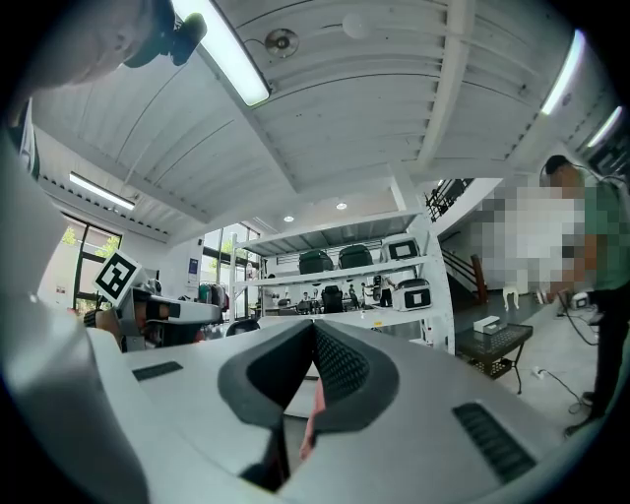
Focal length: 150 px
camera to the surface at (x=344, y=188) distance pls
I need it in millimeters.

1971

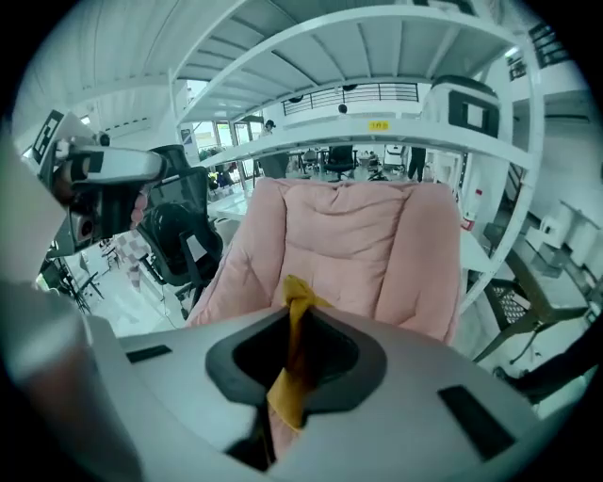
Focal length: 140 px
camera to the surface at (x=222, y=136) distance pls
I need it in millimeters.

4132

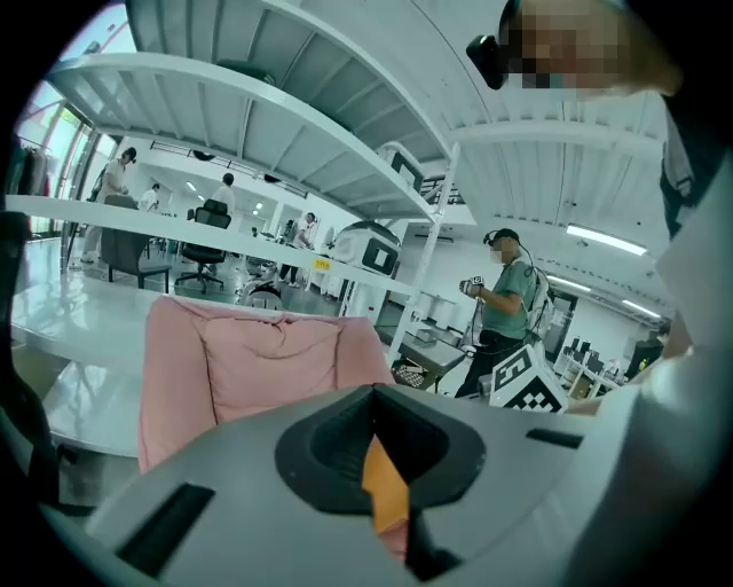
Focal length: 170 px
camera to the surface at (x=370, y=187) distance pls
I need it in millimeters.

790

